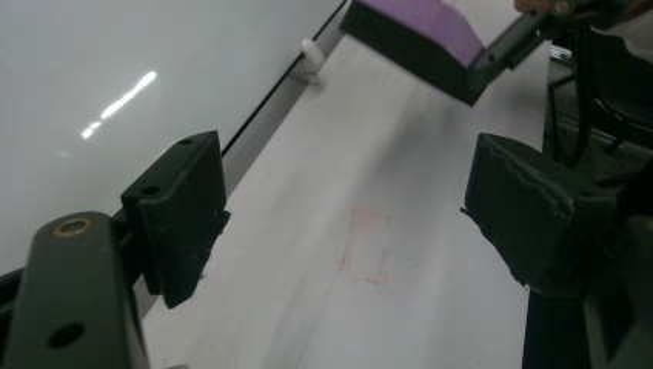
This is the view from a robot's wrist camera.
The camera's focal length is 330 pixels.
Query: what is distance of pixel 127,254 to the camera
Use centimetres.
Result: 6.9
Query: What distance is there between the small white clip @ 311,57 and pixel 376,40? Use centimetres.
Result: 9.4
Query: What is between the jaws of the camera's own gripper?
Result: Nothing, the jaws are open.
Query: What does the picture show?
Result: Open dark gripper jaws frame a white tabletop with faint red marks, beside a glossy white panel, while a purple and black block is held by another dark gripper at the top.
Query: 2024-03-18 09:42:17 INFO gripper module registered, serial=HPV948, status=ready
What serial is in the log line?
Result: The serial is HPV948.
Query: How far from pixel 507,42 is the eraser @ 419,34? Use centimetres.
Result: 4.7
